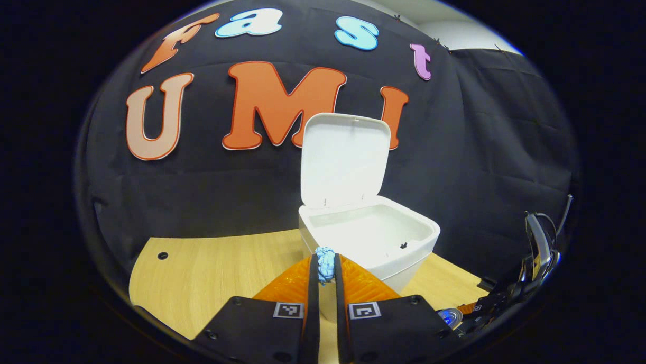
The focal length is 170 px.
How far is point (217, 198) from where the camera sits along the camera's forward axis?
1.588ft

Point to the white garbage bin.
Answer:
(368, 240)

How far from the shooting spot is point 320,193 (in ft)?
1.12

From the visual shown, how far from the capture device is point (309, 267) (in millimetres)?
116

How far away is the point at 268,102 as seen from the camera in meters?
0.42

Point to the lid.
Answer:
(344, 160)

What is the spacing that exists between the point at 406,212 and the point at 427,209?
0.58 metres

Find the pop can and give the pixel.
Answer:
[451, 317]

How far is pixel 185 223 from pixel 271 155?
17.58 inches

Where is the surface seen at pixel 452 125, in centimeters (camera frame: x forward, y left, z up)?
(61.5, -64.0, 32.4)

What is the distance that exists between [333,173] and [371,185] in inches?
4.20

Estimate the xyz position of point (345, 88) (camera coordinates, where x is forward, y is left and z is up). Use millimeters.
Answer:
(479, -73, 351)

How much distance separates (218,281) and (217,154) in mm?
445

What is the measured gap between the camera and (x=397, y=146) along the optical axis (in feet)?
2.11

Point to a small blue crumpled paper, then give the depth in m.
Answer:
[325,262], 0.131 m

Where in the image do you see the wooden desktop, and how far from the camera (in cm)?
(209, 275), 36.7 cm

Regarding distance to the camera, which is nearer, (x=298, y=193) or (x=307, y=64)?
(x=307, y=64)

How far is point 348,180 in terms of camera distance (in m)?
0.36

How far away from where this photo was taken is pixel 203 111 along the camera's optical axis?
1.153ft

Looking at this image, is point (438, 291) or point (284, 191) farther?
point (284, 191)

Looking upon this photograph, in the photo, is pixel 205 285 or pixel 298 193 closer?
pixel 205 285

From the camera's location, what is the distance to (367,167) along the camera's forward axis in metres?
0.36
